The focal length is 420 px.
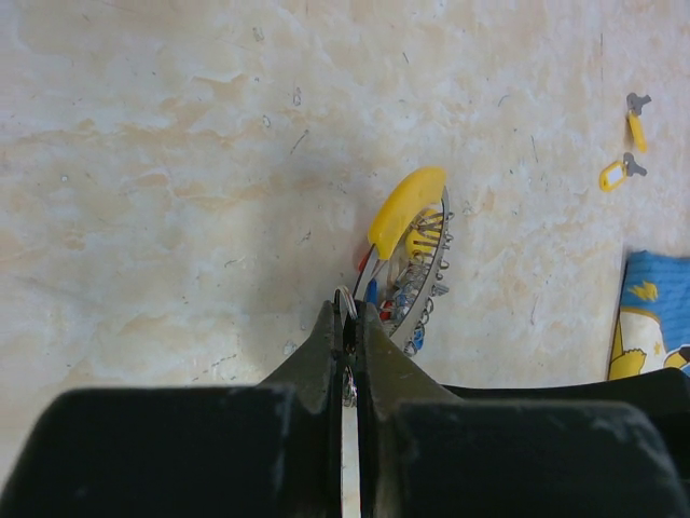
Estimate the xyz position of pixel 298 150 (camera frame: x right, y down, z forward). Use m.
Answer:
(-0.030, -0.063, 0.245)

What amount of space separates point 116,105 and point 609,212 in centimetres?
45.4

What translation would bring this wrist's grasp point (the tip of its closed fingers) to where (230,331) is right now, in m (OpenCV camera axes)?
(-0.066, 0.020, 0.078)

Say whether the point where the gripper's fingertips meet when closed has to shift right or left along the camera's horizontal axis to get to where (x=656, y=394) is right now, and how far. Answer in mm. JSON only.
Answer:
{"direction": "right", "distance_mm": 116}

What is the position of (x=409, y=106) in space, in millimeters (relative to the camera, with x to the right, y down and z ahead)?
(40, -105, 288)

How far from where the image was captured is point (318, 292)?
255 millimetres

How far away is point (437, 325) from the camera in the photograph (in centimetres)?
31.0

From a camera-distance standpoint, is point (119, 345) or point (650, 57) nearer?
point (119, 345)

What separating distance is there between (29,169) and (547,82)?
387 mm

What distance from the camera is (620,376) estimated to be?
43.8 cm

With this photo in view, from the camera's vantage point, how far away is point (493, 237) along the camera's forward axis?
34.0 centimetres

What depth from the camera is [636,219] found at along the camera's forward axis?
472 millimetres

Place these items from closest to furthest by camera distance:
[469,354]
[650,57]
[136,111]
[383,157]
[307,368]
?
1. [307,368]
2. [136,111]
3. [383,157]
4. [469,354]
5. [650,57]

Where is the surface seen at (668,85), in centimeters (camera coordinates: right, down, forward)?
(38.6, -21.1, 50.5)

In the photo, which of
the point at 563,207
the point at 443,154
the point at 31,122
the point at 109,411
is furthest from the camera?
the point at 563,207

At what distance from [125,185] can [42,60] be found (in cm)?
5.9

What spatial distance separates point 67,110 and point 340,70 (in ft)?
0.49

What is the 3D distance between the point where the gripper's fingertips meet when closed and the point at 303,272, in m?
0.10

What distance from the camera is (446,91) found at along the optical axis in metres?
0.31

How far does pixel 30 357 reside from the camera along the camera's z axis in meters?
0.18

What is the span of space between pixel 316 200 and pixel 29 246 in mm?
142

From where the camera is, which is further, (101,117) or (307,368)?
(101,117)

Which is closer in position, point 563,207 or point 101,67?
point 101,67

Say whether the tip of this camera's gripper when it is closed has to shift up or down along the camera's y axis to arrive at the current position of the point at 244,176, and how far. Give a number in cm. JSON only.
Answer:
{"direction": "up", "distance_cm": 6.4}

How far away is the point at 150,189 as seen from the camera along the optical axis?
8.01 inches

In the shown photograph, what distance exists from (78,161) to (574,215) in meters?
0.40

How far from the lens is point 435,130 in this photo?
0.30 metres
